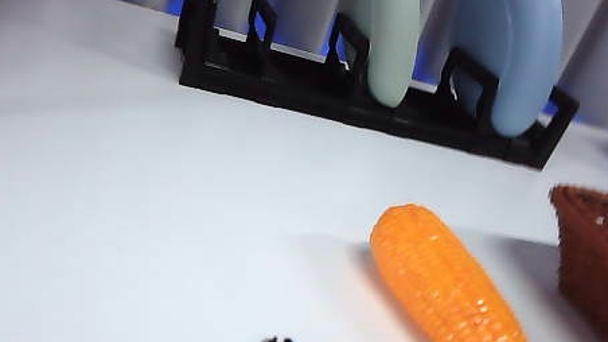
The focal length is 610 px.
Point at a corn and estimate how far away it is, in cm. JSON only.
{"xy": [424, 263], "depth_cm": 32.7}
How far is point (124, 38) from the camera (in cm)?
59.2
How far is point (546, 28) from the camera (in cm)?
54.5
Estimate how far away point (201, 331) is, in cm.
28.8
